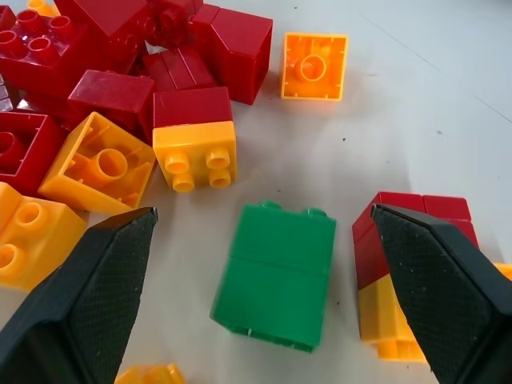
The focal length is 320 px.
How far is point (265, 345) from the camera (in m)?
0.118
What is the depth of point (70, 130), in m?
0.139
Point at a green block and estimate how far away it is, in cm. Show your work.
Location: (270, 298)
Endpoints: (262, 339), (294, 212)
Apparent size = sqrt((294 - 262)^2 + (339 - 212)^2) = 131 px
Real size: about 4.4 cm
Distance from the camera = focal length * real size / apparent size = 320 * 4.4 / 131 = 10.7 cm
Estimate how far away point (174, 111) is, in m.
0.130
